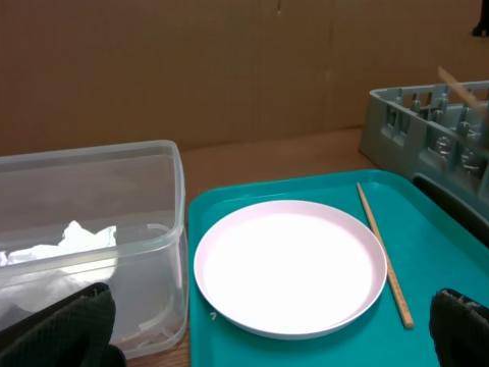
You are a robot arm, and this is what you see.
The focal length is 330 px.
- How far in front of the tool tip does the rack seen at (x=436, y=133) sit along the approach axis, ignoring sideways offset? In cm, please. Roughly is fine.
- 34cm.
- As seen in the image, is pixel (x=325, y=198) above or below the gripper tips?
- Above.
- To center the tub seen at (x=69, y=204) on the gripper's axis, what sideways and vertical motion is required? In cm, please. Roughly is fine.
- Left 23cm, down 11cm.
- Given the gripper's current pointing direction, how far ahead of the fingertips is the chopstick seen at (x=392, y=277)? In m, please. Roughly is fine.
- 0.18m.
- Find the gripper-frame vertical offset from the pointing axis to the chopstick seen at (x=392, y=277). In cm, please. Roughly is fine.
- Down 15cm.
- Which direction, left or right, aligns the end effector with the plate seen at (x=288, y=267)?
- Right.
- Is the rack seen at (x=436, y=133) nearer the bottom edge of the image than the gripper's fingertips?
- No.
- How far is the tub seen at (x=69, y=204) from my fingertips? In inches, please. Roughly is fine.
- 14in.
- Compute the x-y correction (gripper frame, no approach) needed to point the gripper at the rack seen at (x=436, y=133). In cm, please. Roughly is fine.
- Right 21cm, down 5cm.
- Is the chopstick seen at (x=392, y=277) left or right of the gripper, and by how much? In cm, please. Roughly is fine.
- Right 12cm.
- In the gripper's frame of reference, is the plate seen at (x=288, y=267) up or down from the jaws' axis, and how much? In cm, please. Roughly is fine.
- Down 15cm.
